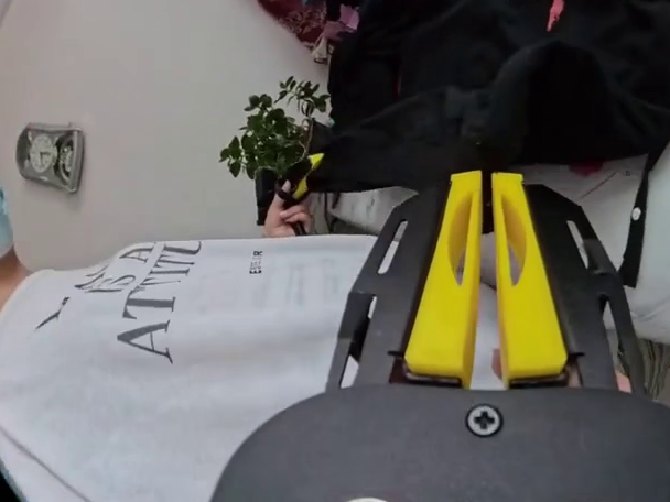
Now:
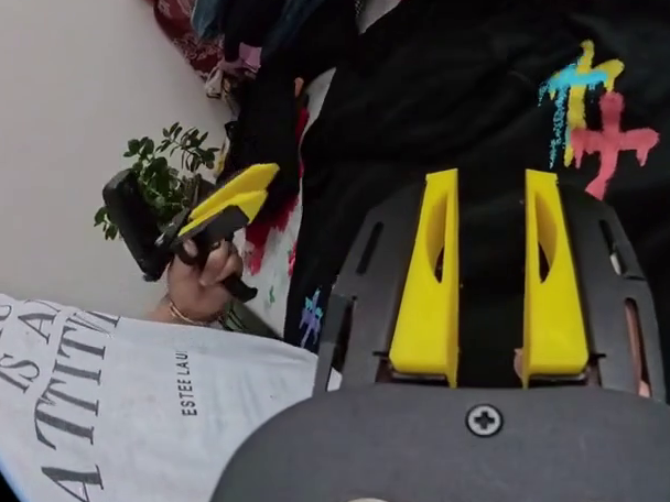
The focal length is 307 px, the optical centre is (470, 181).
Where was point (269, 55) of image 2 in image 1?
[364, 13]
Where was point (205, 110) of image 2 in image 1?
[313, 72]
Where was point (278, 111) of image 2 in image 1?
[377, 50]
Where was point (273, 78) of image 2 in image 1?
[372, 27]
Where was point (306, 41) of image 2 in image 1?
out of view
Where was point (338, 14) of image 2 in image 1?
out of view
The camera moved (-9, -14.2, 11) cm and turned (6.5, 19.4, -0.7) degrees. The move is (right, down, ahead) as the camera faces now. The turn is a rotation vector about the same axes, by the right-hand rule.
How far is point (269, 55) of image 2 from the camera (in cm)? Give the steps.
In image 1: (364, 13)
Lens distortion: too large to triangulate
Estimated depth ~ 67.9 cm
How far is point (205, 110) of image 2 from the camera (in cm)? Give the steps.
In image 1: (313, 72)
Lens distortion: too large to triangulate
Estimated depth ~ 113.5 cm
